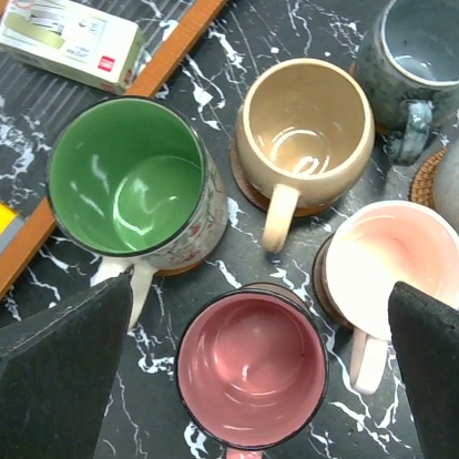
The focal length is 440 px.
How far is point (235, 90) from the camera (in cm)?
39.7
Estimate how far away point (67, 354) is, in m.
0.103
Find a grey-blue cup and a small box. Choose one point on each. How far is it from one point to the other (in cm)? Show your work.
Grey-blue cup: at (424, 52), depth ≈ 37.0 cm
Small box: at (91, 47), depth ≈ 36.5 cm
Difference across the image ≈ 28.3 cm
Depth difference = 37.0 - 36.5 = 0.5 cm
Distance = sqrt(difference across the image^2 + depth difference^2) = sqrt(28.3^2 + 0.5^2) = 28.3 cm
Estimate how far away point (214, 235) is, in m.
0.330
